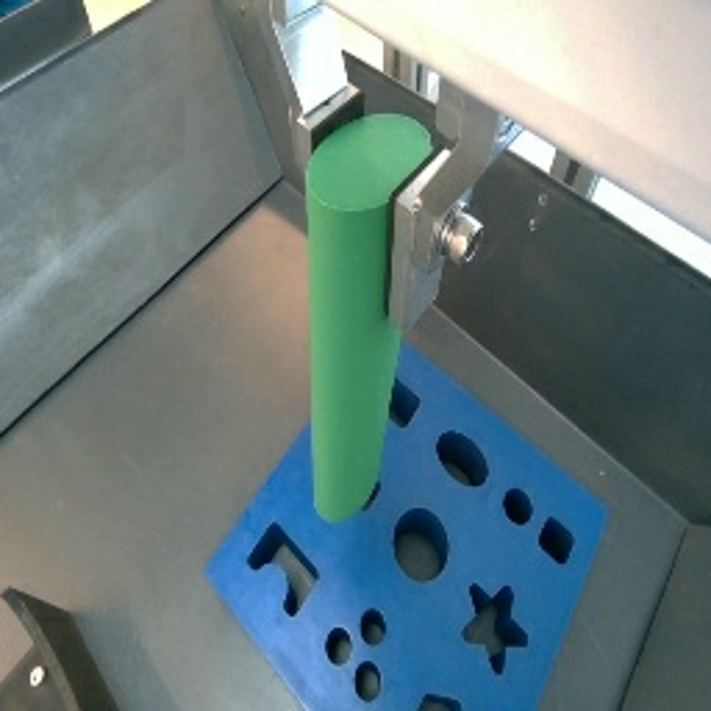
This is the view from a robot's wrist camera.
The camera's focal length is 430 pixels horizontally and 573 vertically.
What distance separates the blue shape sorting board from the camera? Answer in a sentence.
From the viewpoint of this photo, the blue shape sorting board is 32.2 cm away.
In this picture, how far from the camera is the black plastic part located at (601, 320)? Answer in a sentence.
Seen from the camera, the black plastic part located at (601, 320) lies at a depth of 37.2 cm.
